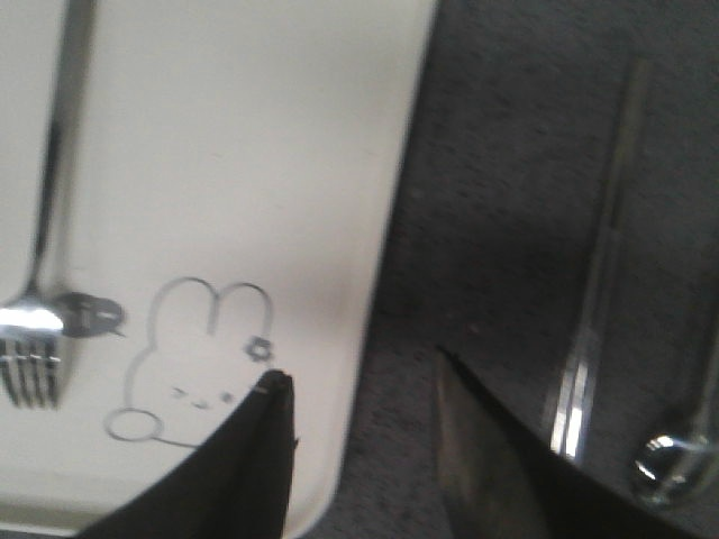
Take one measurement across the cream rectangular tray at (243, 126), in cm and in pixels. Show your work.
True size ≈ 12.8 cm
Opposite edges: (55, 230), (370, 295)
Size in pixels = √((370 − 55)² + (295 − 230)²) = 322 px
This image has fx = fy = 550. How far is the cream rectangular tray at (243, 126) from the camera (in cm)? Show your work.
Distance = focal length × true size ÷ size in pixels = 550 × 12.8 ÷ 322 = 21.9 cm
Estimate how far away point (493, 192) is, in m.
0.24
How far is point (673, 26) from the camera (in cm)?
24.0
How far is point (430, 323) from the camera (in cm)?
23.6
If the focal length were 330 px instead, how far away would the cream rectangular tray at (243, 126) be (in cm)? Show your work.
Distance = focal length × true size ÷ size in pixels = 330 × 12.8 ÷ 322 = 13.1 cm
